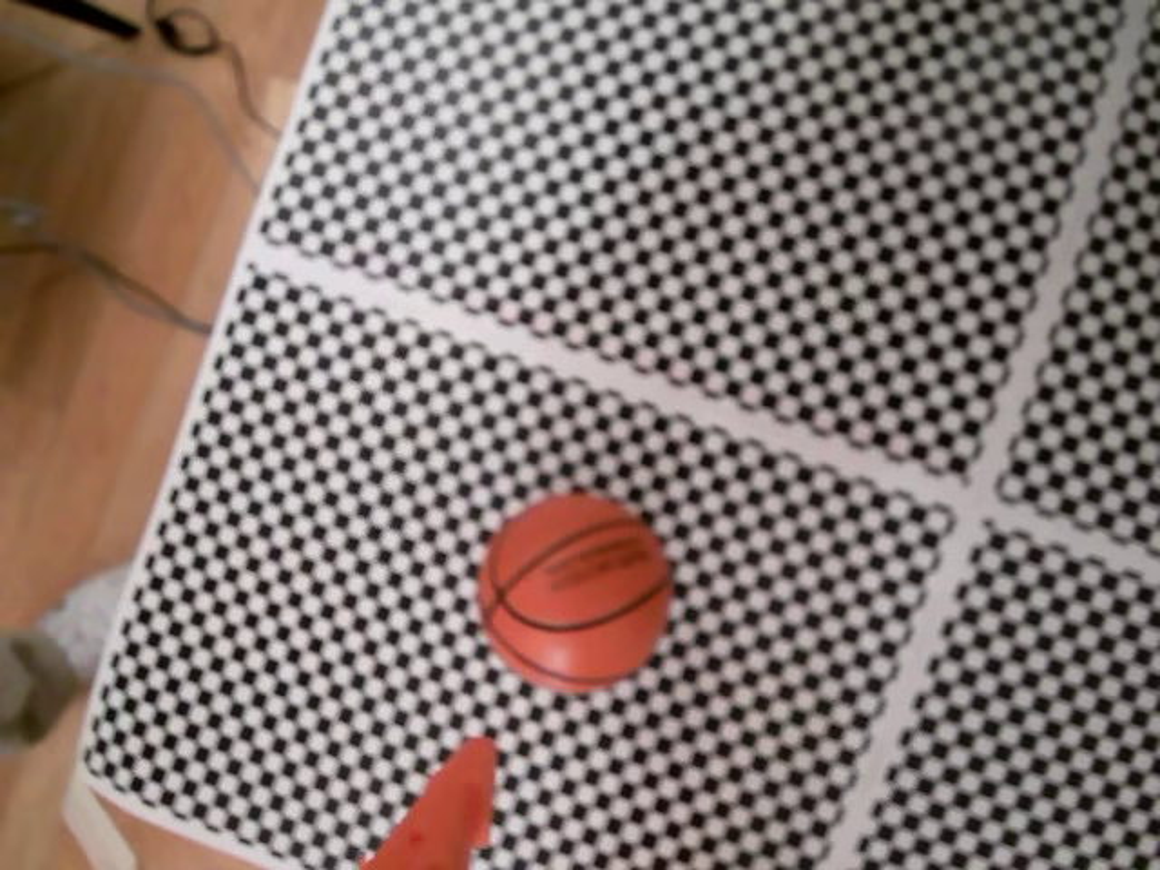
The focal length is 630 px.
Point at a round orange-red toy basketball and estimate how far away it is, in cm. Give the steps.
Location: (573, 575)
Opposite edges: (575, 495), (575, 691)
Apparent size = 691 - 495 = 196 px
True size ≈ 5.2 cm
Distance = focal length * true size / apparent size = 630 * 5.2 / 196 = 16.7 cm
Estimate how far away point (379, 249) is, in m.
0.222
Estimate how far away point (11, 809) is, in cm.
76.0
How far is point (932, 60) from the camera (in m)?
0.212
